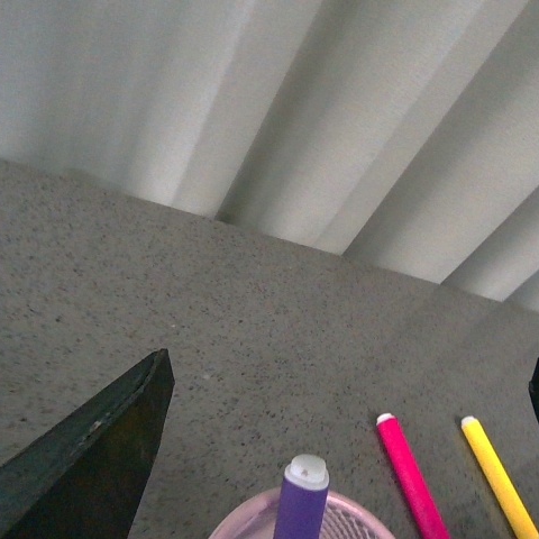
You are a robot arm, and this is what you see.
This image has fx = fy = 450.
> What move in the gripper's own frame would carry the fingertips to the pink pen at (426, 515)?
73 millimeters right / 227 millimeters down / 105 millimeters forward
